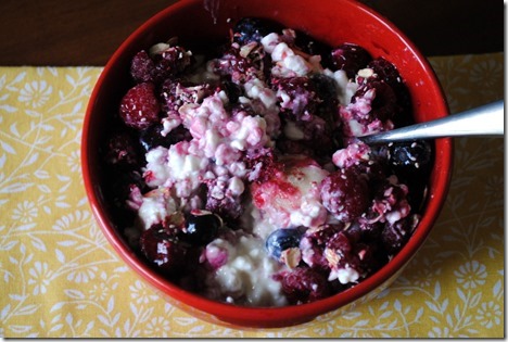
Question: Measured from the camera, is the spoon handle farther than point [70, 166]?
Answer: Nope

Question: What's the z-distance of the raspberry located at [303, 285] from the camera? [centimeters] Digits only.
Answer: 42.2

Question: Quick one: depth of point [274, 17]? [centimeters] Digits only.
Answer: 48.2

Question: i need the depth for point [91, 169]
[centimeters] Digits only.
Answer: 43.9

